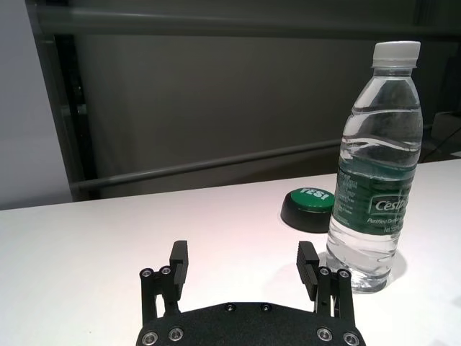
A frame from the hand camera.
Do you think the small dark-green round button at (307,205) or the bottle at (383,130) is closer to the camera?
Answer: bottle
How long would the bottle at (383,130) be if I held it up to a ruler (centimeters)?
Answer: 22.3
